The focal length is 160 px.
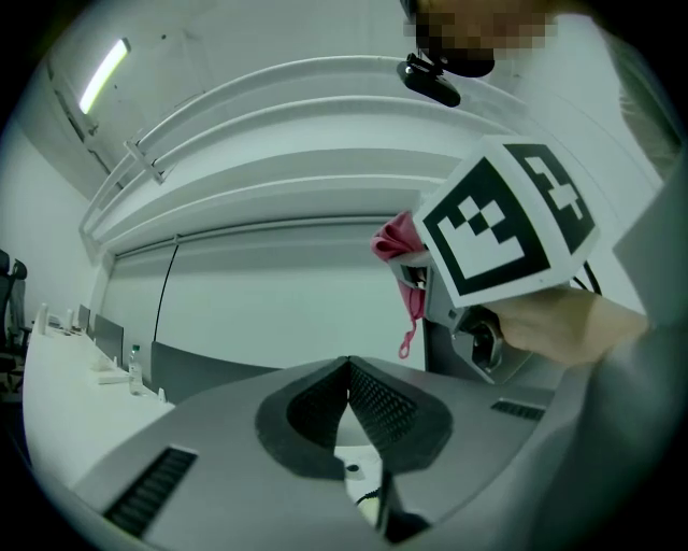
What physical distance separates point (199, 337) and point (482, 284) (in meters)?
1.21

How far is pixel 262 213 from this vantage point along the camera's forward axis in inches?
35.66

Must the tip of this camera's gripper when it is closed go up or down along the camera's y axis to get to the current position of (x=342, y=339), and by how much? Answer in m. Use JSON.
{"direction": "down", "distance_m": 0.241}

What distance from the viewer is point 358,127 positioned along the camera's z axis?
0.78 meters

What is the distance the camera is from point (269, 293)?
0.82m

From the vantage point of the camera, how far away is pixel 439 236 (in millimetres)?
85

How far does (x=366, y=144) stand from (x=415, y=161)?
30.3 centimetres

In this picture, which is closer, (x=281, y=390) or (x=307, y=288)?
(x=281, y=390)

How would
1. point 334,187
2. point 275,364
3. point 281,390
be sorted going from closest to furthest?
1. point 281,390
2. point 275,364
3. point 334,187

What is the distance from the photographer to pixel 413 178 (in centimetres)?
86.1

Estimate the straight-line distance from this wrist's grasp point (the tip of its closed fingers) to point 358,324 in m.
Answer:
0.66

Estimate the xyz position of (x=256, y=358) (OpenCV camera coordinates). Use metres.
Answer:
(-0.441, 0.413, 0.699)

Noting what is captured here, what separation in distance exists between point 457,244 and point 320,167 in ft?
3.28

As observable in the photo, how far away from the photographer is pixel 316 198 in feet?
2.71

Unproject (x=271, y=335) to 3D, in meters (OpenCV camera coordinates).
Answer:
(-0.365, 0.295, 0.740)

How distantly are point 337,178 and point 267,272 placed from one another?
0.65 m

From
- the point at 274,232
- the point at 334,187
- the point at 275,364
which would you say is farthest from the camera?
the point at 274,232

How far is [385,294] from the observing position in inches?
30.98

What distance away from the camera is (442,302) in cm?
11.7

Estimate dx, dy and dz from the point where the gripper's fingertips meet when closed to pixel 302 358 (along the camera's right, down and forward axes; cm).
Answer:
(-20.6, 33.3, 58.6)

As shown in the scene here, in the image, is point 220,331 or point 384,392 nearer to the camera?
point 384,392

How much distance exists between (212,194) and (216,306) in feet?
2.63

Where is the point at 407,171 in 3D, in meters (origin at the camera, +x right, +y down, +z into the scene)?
(0.381, -0.634, 0.848)

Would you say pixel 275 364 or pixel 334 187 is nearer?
pixel 275 364

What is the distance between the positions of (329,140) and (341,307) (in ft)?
3.00

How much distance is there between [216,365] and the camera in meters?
0.43

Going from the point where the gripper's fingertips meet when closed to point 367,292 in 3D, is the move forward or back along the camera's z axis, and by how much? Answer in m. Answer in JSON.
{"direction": "forward", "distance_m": 0.686}
